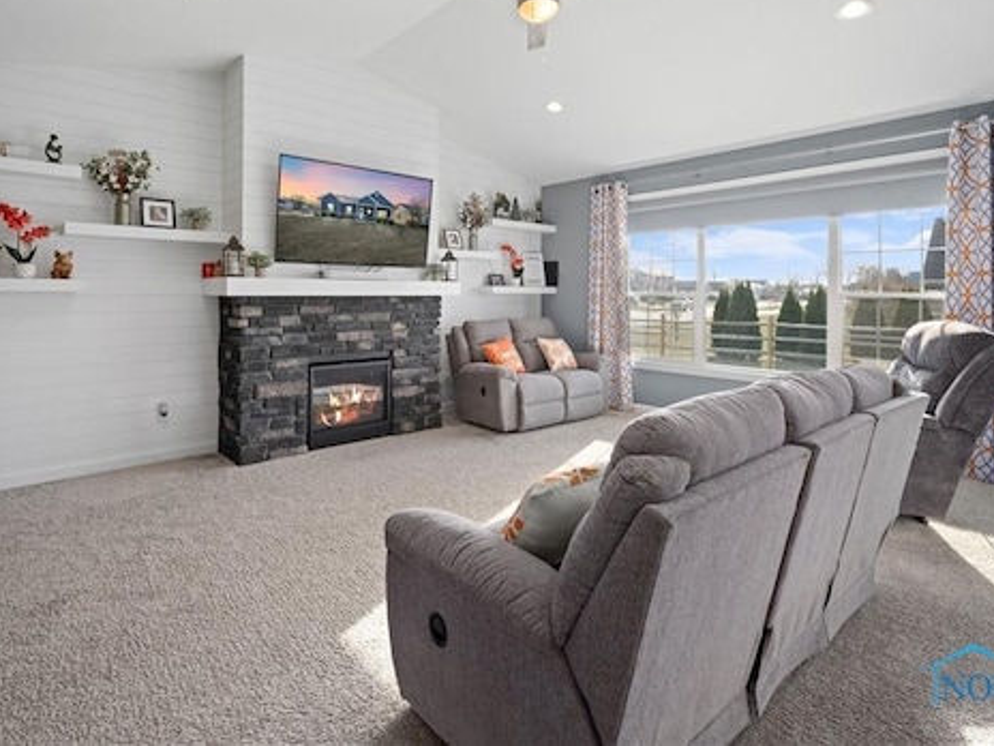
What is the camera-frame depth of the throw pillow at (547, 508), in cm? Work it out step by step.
Edge pixels: (599, 461), (544, 562)
True span parallel to the image plane: about 30.0 cm
Span in pixels = sqrt((599 - 544)^2 + (562 - 461)^2) = 115 px
Focal length: about 610 px
Depth = focal length * true span / span in pixels = 610 * 30.0 / 115 = 159.1 cm
